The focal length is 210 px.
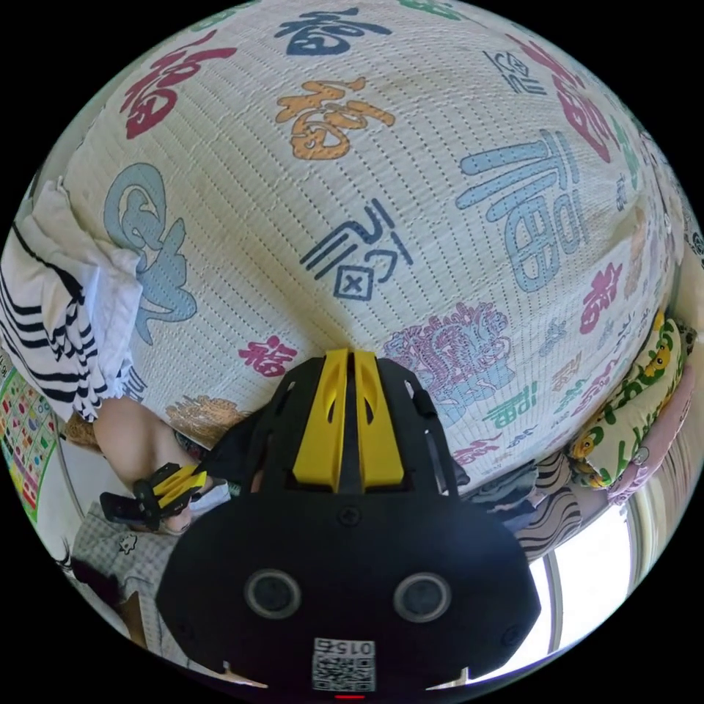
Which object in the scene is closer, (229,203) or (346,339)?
(229,203)

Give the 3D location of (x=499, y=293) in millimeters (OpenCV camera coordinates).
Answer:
(130, -57, 151)

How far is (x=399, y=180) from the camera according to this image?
9.9cm

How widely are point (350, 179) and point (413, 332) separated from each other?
125 mm

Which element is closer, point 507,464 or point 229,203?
point 229,203

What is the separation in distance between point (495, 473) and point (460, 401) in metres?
0.55

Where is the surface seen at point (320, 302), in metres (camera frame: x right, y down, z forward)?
(-0.024, -0.041, 0.148)

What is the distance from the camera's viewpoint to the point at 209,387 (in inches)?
7.55

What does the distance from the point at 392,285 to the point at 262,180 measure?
0.377ft

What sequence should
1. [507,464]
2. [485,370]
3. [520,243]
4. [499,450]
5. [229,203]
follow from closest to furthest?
[229,203] → [520,243] → [485,370] → [499,450] → [507,464]

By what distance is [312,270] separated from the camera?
5.22 inches

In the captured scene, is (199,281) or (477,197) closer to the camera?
(477,197)

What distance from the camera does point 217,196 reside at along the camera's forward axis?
0.09 m

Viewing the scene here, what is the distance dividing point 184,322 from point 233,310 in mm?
54

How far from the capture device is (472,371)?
0.678ft

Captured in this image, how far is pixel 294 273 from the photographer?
0.13 m

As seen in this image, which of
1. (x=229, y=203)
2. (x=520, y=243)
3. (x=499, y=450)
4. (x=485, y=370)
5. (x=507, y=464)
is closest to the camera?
(x=229, y=203)

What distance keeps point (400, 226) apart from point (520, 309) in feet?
0.48

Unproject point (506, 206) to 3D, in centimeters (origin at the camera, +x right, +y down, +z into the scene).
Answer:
(11.7, -11.5, 10.5)

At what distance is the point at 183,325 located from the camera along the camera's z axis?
0.475 feet

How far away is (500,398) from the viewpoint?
24.7 centimetres

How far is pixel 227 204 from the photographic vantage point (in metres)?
0.10

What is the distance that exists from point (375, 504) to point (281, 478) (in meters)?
0.03
